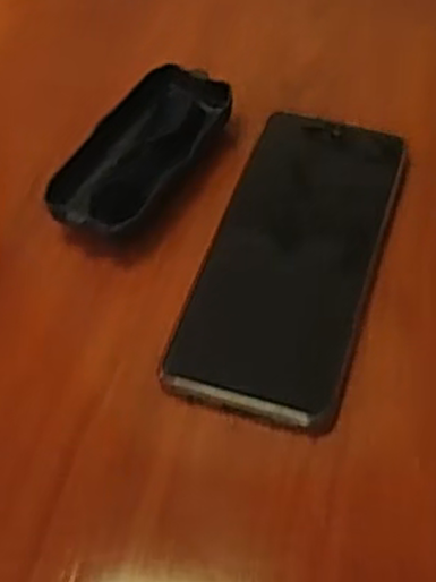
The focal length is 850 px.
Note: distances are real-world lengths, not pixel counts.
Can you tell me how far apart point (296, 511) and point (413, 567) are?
0.049 meters

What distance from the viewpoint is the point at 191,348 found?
0.381 meters

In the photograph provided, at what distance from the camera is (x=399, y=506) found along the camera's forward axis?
34.3 cm

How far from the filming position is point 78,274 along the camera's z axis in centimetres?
41.8

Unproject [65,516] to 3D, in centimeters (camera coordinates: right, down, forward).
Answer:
(-5.9, 8.7, 35.5)

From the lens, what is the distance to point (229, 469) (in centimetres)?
35.9

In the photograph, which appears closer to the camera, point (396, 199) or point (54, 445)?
point (54, 445)

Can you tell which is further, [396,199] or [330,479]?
[396,199]

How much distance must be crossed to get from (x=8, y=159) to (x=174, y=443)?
0.631 feet

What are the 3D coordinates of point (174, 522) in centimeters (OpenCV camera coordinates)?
(-1.6, 8.9, 34.9)

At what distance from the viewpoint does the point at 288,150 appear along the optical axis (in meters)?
0.432

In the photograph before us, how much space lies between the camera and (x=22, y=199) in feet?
1.466

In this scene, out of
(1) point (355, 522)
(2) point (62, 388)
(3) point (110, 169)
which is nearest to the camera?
(1) point (355, 522)

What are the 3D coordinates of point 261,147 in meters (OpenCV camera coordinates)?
(0.022, -0.074, 0.436)

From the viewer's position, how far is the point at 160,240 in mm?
417

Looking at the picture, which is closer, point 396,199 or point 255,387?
point 255,387

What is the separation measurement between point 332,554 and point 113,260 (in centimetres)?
16.8

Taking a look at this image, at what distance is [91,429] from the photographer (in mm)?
375

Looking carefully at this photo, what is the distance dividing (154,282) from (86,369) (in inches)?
1.97

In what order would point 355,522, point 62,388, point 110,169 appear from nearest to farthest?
point 355,522, point 62,388, point 110,169

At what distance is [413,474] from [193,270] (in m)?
0.135

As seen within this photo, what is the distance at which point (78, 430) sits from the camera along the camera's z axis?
0.375m
